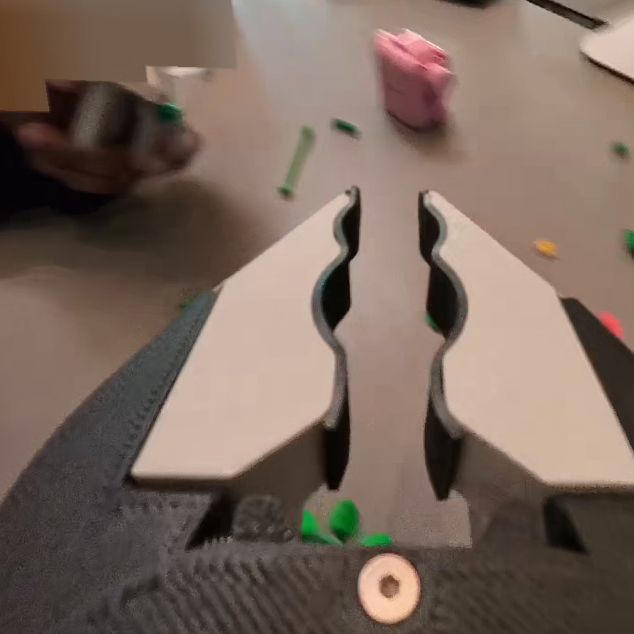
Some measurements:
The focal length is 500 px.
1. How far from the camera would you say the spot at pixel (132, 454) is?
74 mm
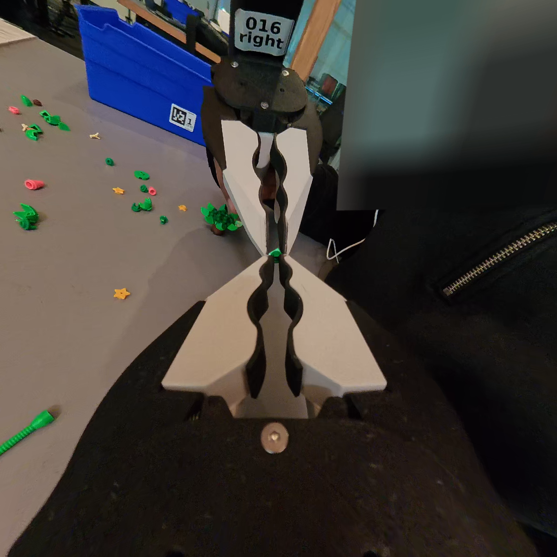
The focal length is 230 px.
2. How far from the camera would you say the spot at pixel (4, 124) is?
243 mm
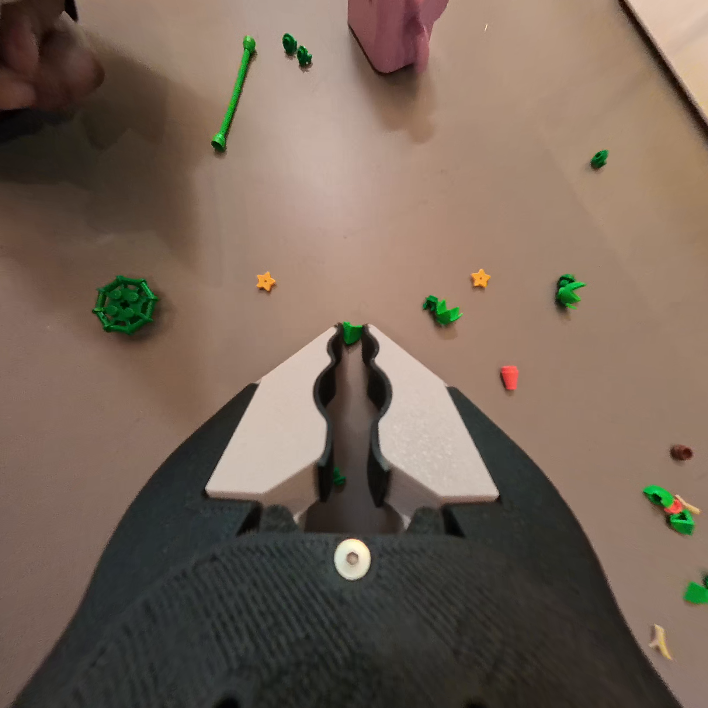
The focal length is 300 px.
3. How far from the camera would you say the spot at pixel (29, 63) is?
109 mm
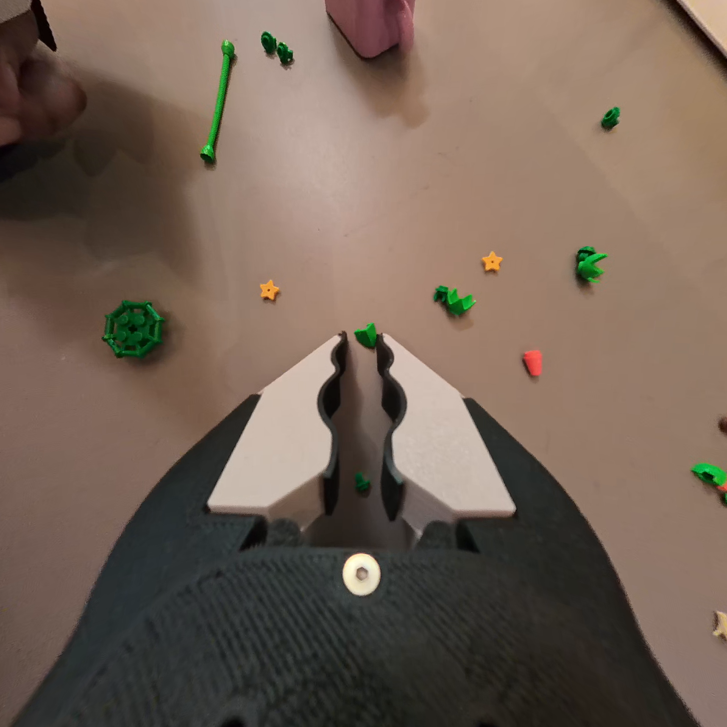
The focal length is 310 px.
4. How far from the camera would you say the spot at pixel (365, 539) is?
146 mm
